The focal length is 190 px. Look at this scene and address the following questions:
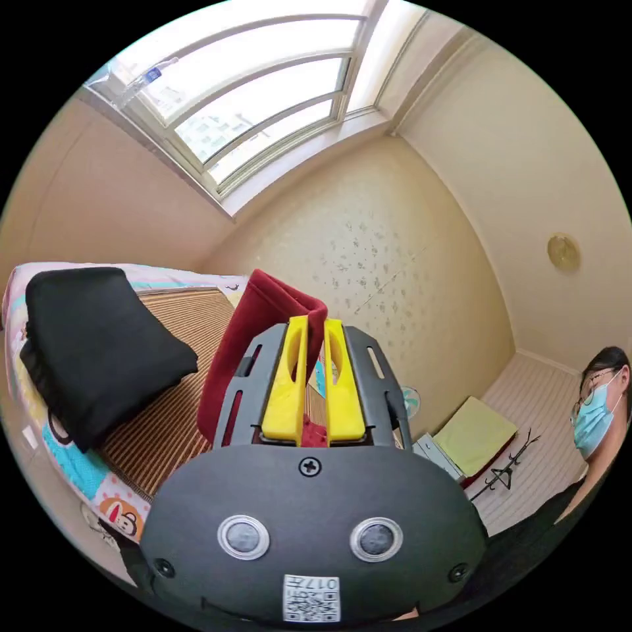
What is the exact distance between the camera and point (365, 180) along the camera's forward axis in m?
1.78

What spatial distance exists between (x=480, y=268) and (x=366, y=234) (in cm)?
191.8

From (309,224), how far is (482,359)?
3209 millimetres

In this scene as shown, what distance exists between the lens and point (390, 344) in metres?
2.06

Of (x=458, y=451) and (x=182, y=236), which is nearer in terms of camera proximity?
(x=182, y=236)

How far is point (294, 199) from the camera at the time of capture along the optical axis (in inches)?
68.38

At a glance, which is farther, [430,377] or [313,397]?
[430,377]

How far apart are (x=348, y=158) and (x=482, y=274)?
250.3 centimetres

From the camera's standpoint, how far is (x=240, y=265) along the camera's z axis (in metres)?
1.78

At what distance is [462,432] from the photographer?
198.0cm

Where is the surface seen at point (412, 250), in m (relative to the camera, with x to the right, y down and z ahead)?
(1.093, -0.846, 1.941)

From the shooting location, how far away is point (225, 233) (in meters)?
1.58

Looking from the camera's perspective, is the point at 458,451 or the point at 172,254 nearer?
the point at 172,254

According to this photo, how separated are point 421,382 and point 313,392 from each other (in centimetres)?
186.7

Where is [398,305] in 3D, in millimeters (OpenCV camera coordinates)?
(899, -189, 2006)

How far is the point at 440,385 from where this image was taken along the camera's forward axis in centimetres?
223.9

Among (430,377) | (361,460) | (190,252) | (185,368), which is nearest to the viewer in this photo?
(361,460)

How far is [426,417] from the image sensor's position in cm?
230.3

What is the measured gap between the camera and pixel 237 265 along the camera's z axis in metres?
1.77

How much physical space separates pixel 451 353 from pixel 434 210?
195.0cm

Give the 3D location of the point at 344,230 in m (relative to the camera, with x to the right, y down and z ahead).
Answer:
(0.268, -0.986, 1.842)

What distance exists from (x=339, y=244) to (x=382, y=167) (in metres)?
1.26

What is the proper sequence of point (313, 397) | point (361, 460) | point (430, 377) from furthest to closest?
point (430, 377) > point (313, 397) > point (361, 460)
